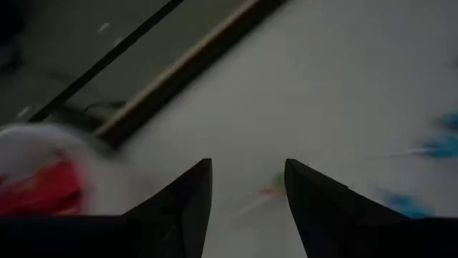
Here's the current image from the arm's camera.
Should a planner that only sees the left half of the picture be able to grasp the white bucket near column 31, row 178?

yes

Where would you grab the white bucket near column 31, row 178, its left or right side, to pull it in toward the middle of the image?

right

